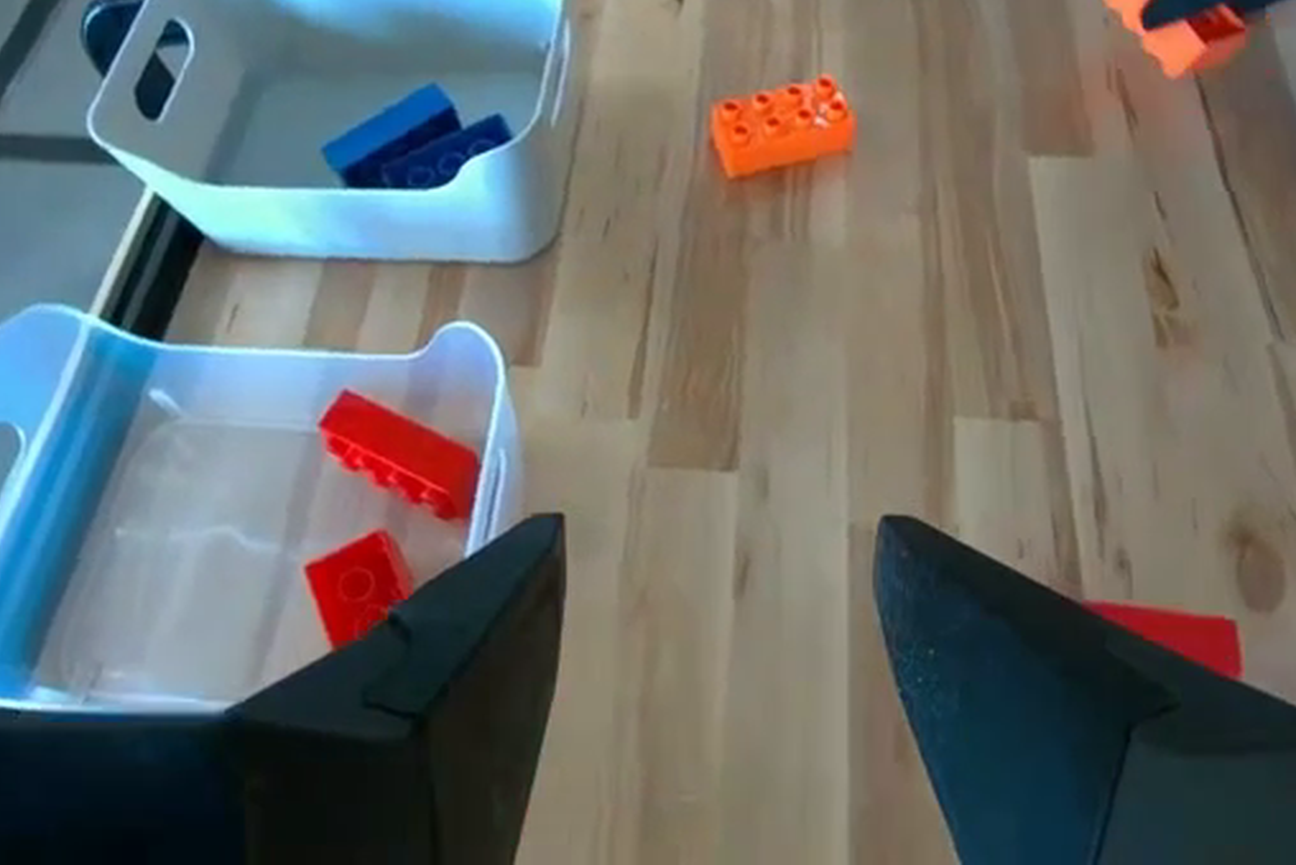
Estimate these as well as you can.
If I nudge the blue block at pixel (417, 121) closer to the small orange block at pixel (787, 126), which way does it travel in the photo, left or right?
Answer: Right
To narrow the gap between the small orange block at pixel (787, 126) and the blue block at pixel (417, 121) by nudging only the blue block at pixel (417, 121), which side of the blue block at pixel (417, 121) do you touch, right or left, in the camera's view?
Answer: Left
